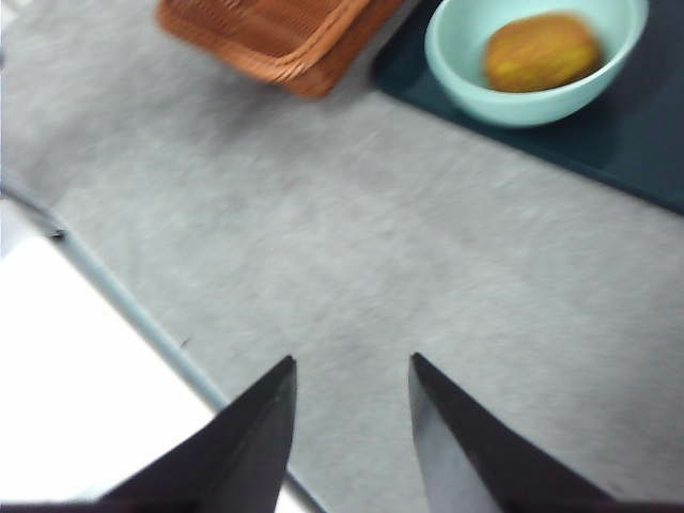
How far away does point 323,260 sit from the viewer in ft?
1.096

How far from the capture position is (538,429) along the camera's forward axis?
0.824 ft

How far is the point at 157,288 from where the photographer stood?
373 mm

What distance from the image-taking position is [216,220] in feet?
1.254

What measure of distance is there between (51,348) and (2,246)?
140 mm

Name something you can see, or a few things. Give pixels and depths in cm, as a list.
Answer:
- teal bowl [461,37]: 33.0 cm
- brown kiwifruit [541,51]: 29.1 cm

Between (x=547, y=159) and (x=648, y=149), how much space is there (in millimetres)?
56

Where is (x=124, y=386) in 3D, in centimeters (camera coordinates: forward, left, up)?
(34.2, 15.9, -9.3)

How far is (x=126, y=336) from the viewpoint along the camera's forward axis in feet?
1.180

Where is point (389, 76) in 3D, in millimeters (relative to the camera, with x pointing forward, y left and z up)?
(381, -31, 141)

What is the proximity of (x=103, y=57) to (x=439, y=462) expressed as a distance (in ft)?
1.919

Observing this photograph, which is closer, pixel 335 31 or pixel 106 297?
pixel 335 31

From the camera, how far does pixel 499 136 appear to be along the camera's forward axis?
12.82 inches

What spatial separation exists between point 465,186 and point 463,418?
0.834ft

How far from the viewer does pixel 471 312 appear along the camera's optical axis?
0.942 ft

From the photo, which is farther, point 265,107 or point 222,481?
point 265,107

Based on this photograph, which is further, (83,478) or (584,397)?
(83,478)

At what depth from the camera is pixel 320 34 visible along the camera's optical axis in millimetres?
336
